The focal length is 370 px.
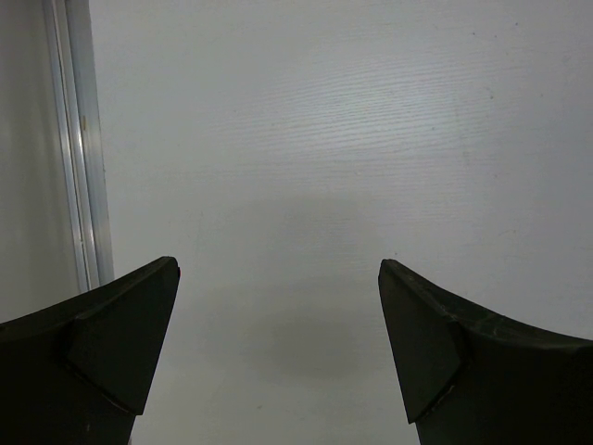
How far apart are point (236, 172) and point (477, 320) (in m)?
0.314

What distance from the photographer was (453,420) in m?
0.081

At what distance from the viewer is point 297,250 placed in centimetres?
36.9

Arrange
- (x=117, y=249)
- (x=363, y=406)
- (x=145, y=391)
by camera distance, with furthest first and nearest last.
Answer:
(x=117, y=249), (x=363, y=406), (x=145, y=391)

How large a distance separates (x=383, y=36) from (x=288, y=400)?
1.237ft

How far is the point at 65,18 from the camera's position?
0.394 meters

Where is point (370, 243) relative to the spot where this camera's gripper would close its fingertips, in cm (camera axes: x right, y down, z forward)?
(8.5, 0.0, 20.9)

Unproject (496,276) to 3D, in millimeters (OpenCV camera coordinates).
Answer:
(198, 48, 345)

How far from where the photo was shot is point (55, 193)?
0.410 meters

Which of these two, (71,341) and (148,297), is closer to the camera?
(71,341)

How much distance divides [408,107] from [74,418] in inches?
13.61

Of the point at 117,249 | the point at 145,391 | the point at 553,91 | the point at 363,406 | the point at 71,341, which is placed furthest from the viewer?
the point at 117,249

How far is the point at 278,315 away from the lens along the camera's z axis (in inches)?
14.86

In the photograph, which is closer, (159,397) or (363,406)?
(363,406)

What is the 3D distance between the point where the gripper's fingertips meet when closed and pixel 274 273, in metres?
0.227

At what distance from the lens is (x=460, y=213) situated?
13.60 inches

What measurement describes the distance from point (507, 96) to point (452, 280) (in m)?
0.178

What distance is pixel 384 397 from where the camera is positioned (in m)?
0.370

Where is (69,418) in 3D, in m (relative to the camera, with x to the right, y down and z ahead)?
(-0.049, 0.043, 0.080)

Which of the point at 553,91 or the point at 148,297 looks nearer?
the point at 148,297

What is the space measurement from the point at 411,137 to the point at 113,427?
1.077ft

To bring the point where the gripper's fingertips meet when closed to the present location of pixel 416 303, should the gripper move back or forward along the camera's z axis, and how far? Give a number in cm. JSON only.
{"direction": "back", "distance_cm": 4.7}

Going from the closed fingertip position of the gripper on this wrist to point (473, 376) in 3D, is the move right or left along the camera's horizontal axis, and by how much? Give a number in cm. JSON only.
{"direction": "right", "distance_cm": 4.2}

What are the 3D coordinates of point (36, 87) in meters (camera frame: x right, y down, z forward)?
(-0.281, -0.154, 0.399)

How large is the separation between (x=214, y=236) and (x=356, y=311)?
0.164 metres

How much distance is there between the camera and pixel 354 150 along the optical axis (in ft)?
1.161

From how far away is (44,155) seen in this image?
0.403 m
